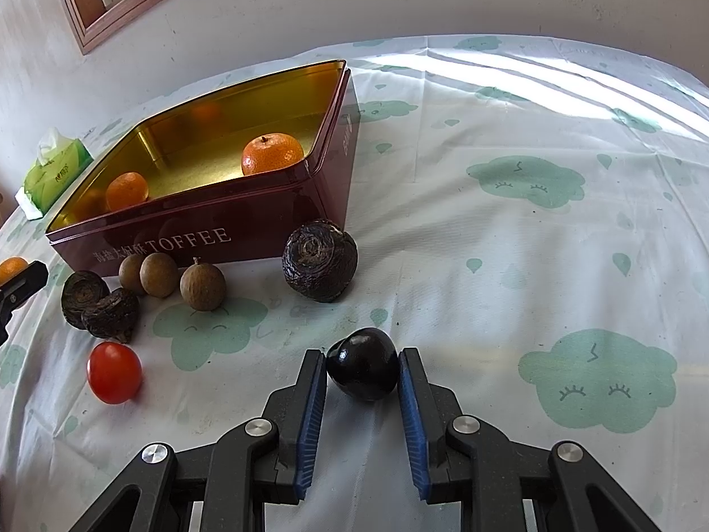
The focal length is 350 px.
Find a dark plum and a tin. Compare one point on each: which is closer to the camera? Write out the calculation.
Dark plum: at (363, 364), depth ~ 10.8 cm
Tin: at (207, 233), depth ~ 17.2 cm
Compare the depths: 10.8 < 17.2
Closer: dark plum
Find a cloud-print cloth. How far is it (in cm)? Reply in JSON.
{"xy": [591, 228], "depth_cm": 15.2}
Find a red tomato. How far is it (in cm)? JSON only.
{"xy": [114, 373], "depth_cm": 12.8}
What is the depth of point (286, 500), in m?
0.065
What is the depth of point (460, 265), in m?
0.154
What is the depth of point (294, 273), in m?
0.151
